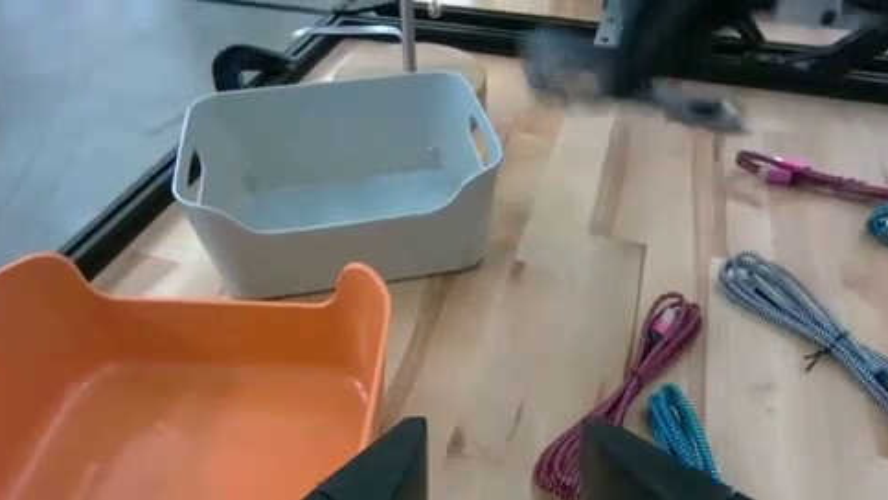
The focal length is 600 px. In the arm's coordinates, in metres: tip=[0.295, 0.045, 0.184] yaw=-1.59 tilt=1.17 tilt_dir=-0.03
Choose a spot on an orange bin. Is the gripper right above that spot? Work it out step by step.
Orange bin: at (135, 405)
Where the gripper would land: below the picture
Offset right in the picture ≈ -0.184 m
Offset up in the picture ≈ 0.148 m
Picture right, in the arm's axes = (cos(yaw), sin(yaw)) = (cos(-1.59), sin(-1.59)) = (-0.019, -1.000)
Picture up, in the arm's axes = (-sin(yaw), cos(yaw)) = (1.000, -0.019)
Move = offset right * picture right + offset up * picture up = -0.184 * (-0.019, -1.000) + 0.148 * (1.000, -0.019) = (0.151, 0.181) m
Goal = tip + move = (0.295, 0.045) + (0.151, 0.181) = (0.446, 0.226) m
Distance to move = sqrt(0.151^2 + 0.181^2) = 0.236 m
Lined up (within 0.02 m)? 0.236 >= 0.02, so no
